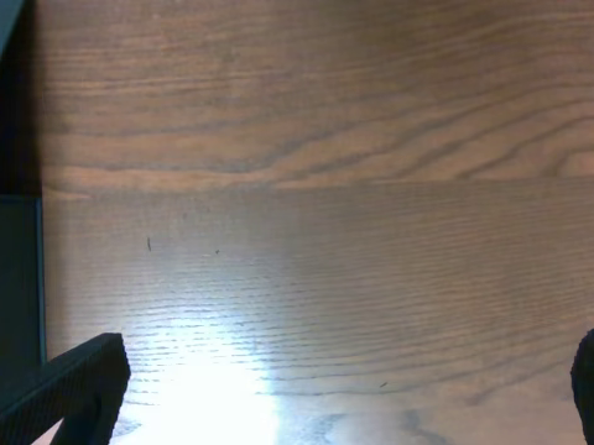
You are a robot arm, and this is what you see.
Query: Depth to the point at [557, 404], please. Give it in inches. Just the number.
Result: 12.2
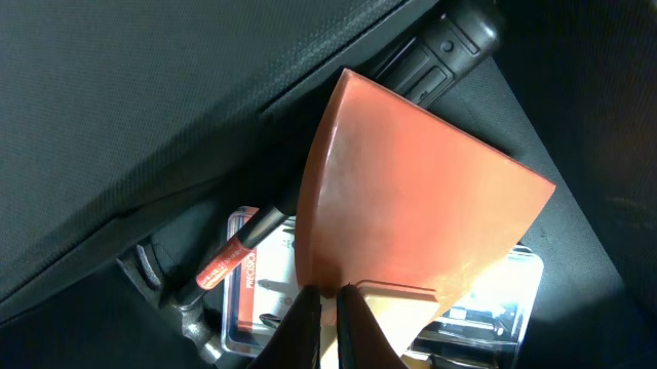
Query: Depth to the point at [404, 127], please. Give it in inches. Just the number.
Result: 3.2
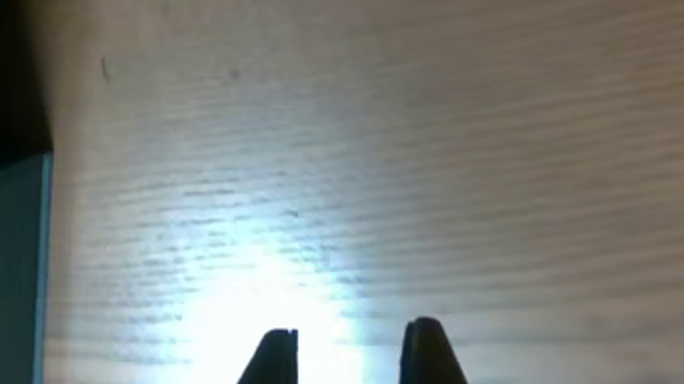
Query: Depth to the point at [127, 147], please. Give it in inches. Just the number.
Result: 10.1
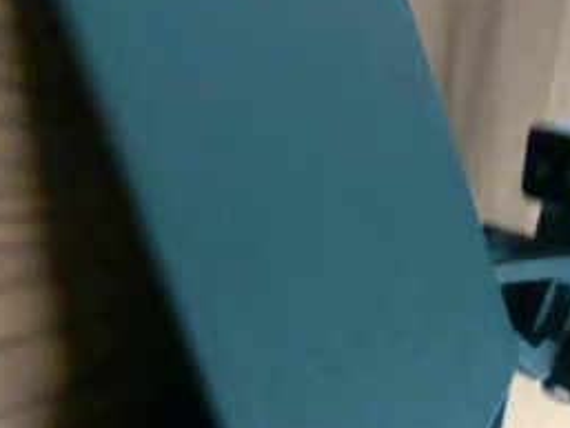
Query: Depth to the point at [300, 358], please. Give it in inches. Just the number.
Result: 6.2
